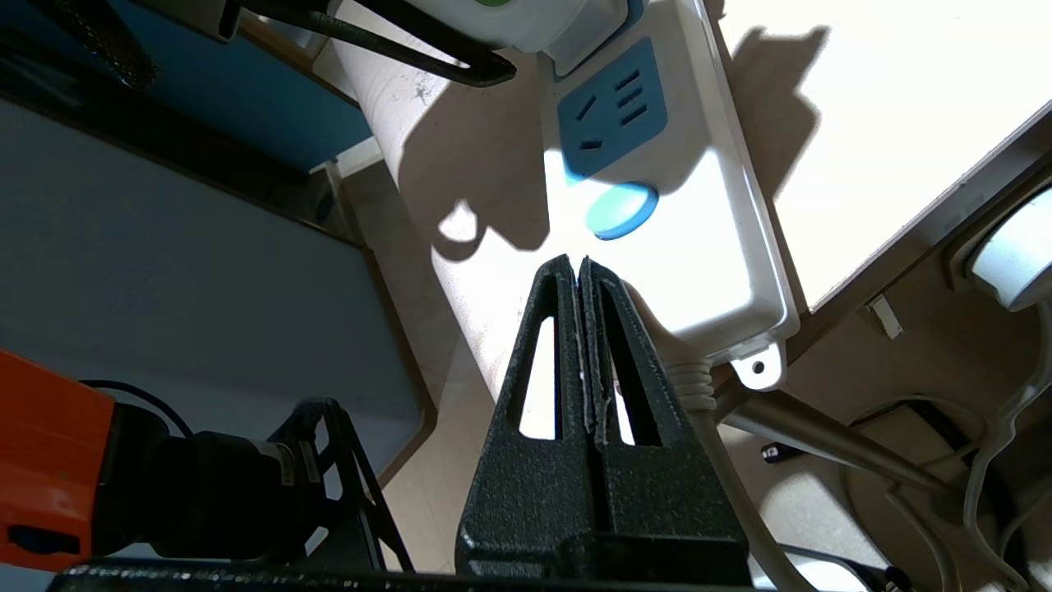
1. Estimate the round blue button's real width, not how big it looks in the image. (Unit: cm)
Looks like 1.7 centimeters.
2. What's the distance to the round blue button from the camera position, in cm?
13.3 centimeters, roughly.
